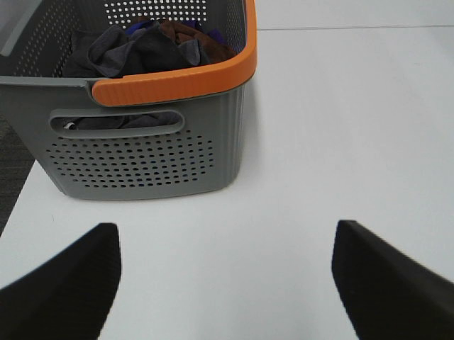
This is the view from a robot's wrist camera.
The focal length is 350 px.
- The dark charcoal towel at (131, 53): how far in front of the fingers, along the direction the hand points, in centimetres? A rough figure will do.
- The axial distance from the jaws to the dark charcoal towel at (131, 53) is 31 centimetres.
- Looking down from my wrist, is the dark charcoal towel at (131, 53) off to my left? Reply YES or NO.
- YES
